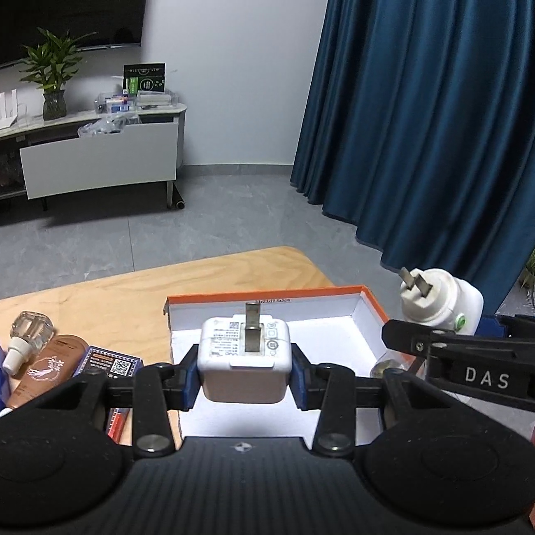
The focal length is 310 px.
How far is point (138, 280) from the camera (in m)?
0.375
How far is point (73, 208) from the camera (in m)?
1.225
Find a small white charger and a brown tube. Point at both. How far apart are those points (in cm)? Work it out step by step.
Small white charger: pixel (245, 352), depth ~ 12.1 cm
Brown tube: pixel (57, 361), depth ~ 24.5 cm
Difference across the image ~ 18.4 cm
Depth difference = 24.5 - 12.1 = 12.4 cm
Straight-line distance = sqrt(difference across the image**2 + depth difference**2) = sqrt(18.4**2 + 12.4**2) = 22.2 cm
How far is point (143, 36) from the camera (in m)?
1.024
